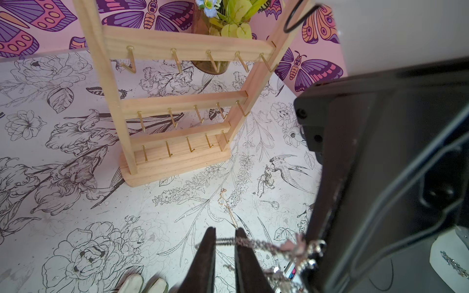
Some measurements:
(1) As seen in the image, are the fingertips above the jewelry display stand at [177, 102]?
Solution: No.
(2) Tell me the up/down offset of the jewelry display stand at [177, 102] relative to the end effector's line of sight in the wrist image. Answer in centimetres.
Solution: Moving 2.9cm up aligns it.
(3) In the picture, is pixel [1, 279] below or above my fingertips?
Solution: In the picture, pixel [1, 279] is below the fingertips.
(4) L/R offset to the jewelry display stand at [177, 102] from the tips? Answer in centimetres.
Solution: 7.2cm to the left.
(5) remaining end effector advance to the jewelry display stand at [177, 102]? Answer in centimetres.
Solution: About 18.0cm, forward only.
